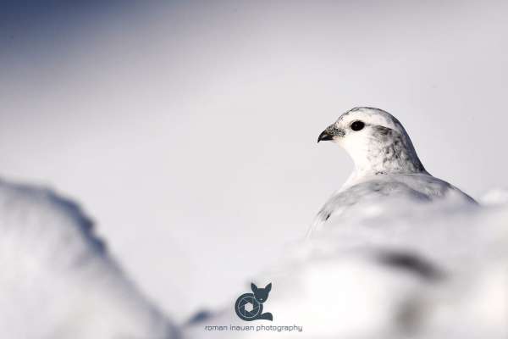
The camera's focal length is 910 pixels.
Operator: What's the white bird's width (millimetres)? Answer in JSON.
Robot: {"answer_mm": 125}
Operator: camera to the white bird distance pls
In millimetres, please. Answer in JSON.
Robot: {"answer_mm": 671}
